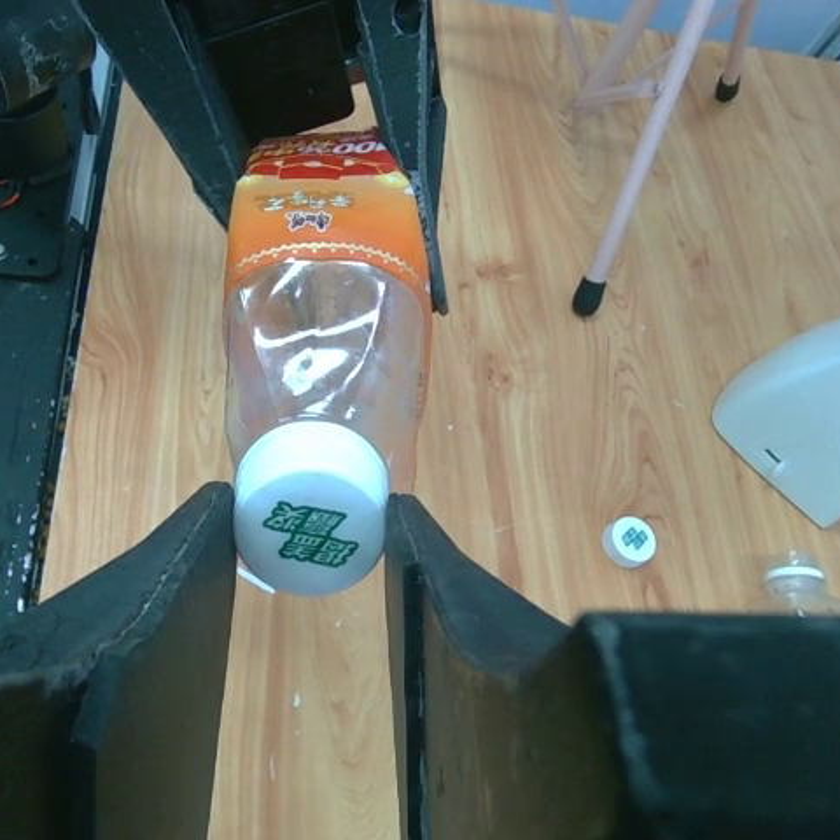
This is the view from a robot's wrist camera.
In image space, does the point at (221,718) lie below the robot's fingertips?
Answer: Yes.
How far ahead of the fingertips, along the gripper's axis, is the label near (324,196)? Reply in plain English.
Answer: In the pointing direction, the distance still to close between the jaws and the label near (324,196) is 2.8 inches.
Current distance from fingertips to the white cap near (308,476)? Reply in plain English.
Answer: Measured at the fingertips, my distance to the white cap near (308,476) is 0.7 inches.
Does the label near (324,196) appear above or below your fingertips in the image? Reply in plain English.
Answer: The label near (324,196) appears above the fingertips in the image.
